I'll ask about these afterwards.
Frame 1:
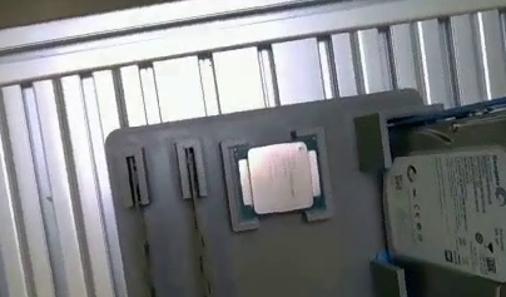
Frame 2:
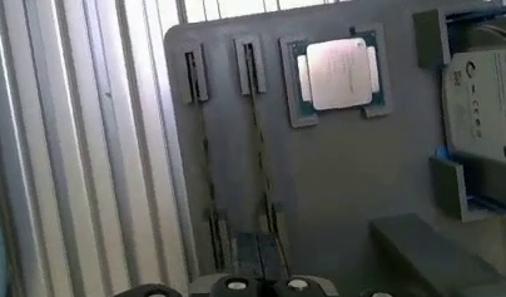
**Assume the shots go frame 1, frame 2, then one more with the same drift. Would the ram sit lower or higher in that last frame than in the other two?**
Higher.

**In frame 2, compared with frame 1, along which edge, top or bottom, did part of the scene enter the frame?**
Bottom.

